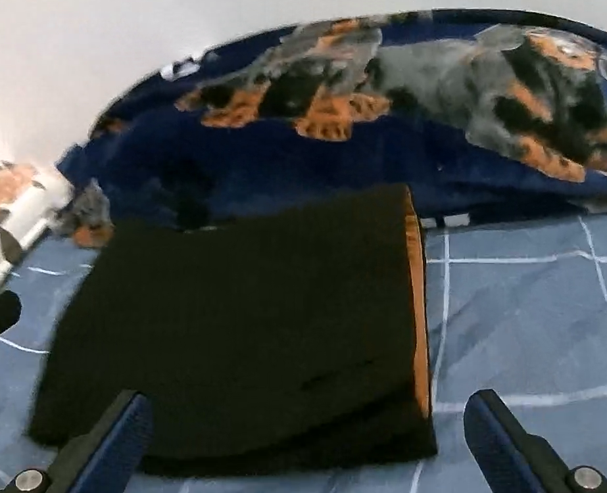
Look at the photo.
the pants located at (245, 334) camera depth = 0.245m
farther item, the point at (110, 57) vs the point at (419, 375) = The point at (110, 57)
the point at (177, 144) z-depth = 0.377m
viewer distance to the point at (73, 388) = 0.245m
